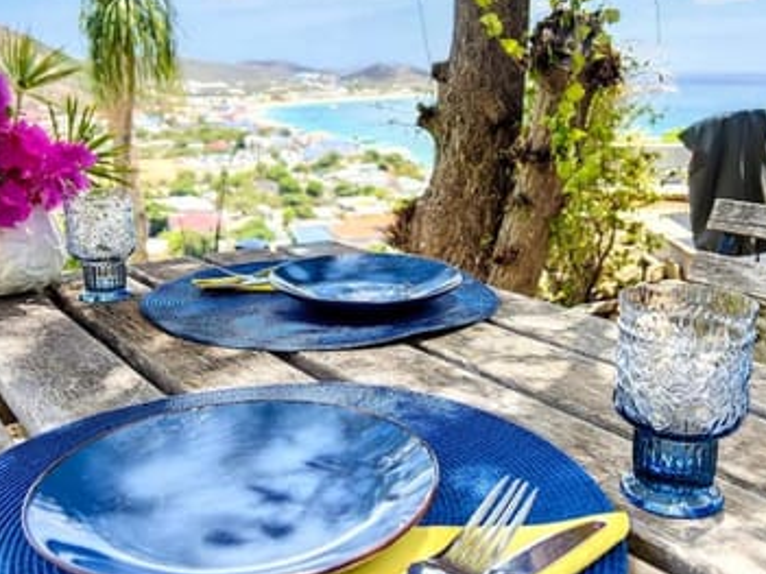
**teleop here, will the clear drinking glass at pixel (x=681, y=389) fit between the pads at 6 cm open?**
No

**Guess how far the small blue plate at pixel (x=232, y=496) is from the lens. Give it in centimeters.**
About 75.9 cm

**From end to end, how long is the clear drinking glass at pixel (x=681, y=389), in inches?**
About 5.7 in

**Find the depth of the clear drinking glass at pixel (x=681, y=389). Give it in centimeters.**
About 77.4 cm

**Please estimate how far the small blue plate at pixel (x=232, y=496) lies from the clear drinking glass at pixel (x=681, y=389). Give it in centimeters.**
About 28.1 cm

